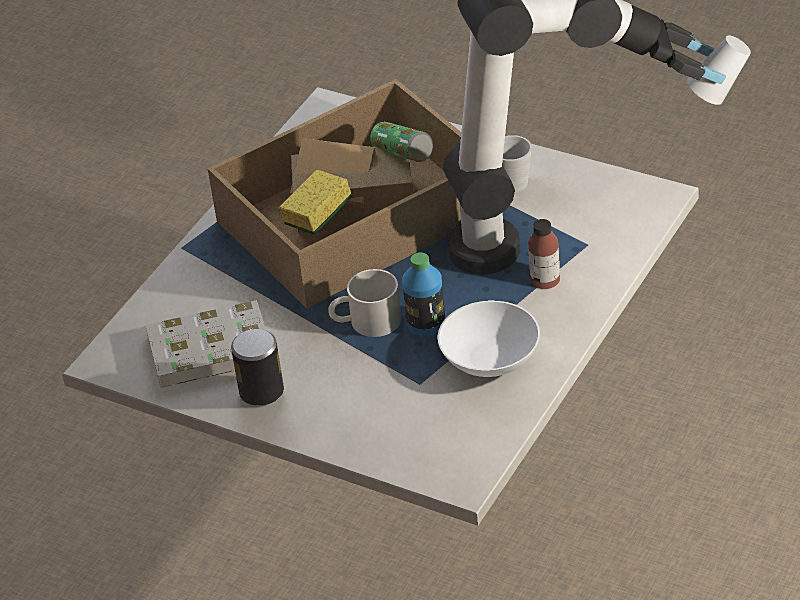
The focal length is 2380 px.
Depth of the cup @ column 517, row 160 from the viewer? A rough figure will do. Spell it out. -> four hundred eighteen centimetres
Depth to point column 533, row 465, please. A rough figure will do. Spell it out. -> four hundred ninety-seven centimetres
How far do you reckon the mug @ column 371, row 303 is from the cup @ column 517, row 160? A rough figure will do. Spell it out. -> forty-three centimetres
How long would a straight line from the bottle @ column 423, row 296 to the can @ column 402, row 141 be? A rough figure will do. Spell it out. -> thirty-five centimetres
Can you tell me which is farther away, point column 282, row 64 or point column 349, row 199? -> point column 282, row 64
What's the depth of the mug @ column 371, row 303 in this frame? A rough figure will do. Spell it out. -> three hundred ninety-four centimetres
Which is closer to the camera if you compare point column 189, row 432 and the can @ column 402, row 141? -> the can @ column 402, row 141
